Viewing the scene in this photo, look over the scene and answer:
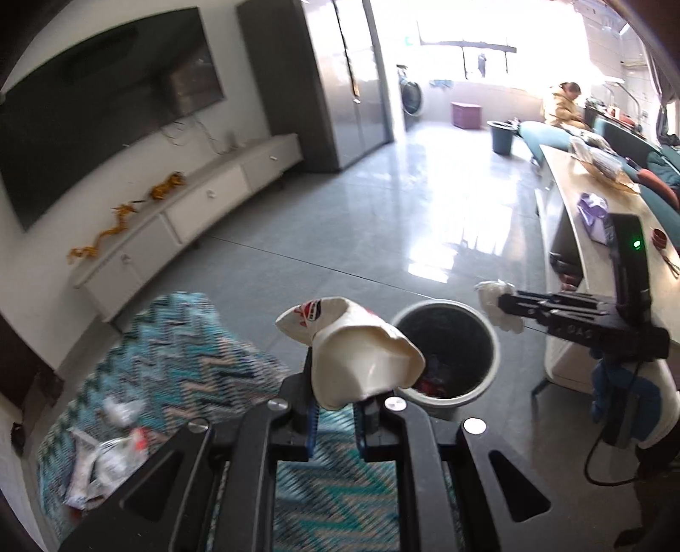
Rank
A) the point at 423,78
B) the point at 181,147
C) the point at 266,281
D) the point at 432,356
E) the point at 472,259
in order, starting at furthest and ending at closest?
the point at 423,78
the point at 181,147
the point at 266,281
the point at 472,259
the point at 432,356

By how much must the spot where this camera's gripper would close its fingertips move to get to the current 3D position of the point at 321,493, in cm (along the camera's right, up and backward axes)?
(-1.3, -15.0, -4.8)

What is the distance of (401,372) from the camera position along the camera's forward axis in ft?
0.318

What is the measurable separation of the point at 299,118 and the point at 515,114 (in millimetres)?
2983

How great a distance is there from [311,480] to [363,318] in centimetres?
18.8

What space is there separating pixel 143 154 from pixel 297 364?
1.521 meters

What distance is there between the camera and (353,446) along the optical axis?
0.680ft

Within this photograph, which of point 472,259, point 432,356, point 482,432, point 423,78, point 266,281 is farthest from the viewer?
point 423,78

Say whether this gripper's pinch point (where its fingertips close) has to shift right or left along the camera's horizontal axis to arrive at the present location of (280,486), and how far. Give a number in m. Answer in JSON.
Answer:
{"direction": "left", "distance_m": 0.052}

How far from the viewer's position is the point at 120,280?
3.337 ft

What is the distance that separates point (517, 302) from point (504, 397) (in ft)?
1.941

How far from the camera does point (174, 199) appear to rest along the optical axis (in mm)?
1190

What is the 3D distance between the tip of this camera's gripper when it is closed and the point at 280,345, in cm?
79.6

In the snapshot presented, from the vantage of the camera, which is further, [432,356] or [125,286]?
[125,286]

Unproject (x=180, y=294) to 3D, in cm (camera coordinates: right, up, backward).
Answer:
(-28.9, -1.6, -42.1)

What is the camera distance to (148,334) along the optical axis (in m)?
0.358

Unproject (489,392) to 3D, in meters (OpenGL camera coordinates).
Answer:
(0.441, -0.307, -0.615)

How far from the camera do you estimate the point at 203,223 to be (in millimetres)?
1404

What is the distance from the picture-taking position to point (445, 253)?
3.500ft

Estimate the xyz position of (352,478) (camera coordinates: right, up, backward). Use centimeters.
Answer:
(1.4, -17.1, -18.5)

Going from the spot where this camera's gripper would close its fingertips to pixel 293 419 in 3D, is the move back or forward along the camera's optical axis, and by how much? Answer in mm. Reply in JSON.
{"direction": "back", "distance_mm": 53}

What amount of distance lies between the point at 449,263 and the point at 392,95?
212.1 cm

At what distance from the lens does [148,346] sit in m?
0.341

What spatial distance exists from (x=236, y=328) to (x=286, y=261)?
0.409 m

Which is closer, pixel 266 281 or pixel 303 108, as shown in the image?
pixel 266 281

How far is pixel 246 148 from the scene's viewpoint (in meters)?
1.632
